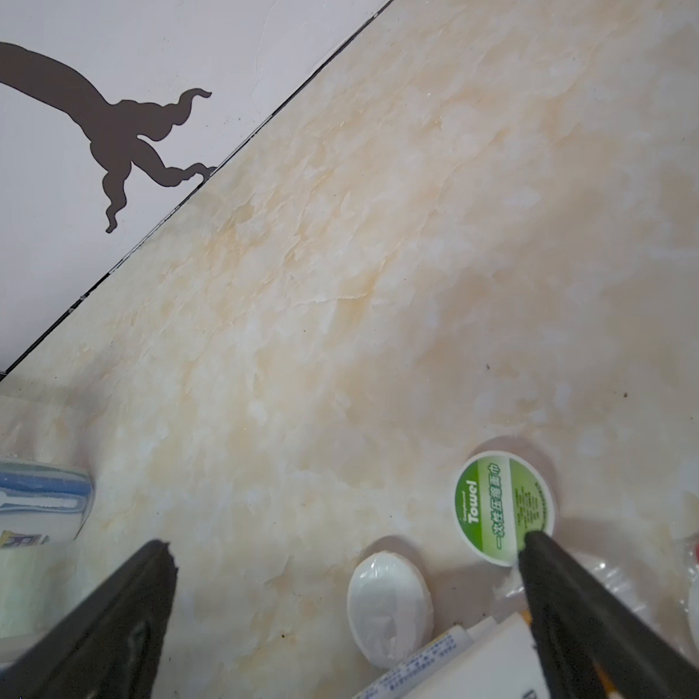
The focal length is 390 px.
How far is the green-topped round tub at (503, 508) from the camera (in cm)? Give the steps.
Real size ~ 4.7 cm
Edges: (464, 536), (536, 471)
Size in pixels = sqrt((536 - 464)**2 + (536 - 471)**2) = 97 px
Distance from the camera = focal length * real size / size in pixels = 390 * 4.7 / 97 = 18.9 cm
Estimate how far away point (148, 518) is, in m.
0.349
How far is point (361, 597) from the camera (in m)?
0.212
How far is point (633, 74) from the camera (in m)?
0.228
